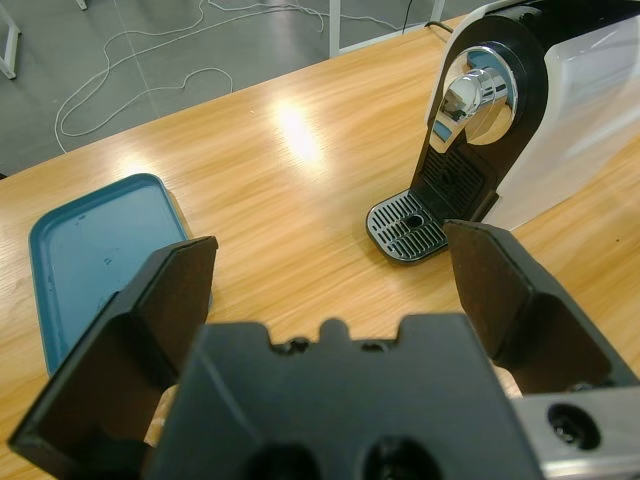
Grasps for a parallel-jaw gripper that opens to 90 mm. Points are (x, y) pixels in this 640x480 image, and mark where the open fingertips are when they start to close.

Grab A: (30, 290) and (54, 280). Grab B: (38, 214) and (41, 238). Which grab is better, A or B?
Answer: A

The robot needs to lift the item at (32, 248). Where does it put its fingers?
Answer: [[77, 195], [83, 217]]

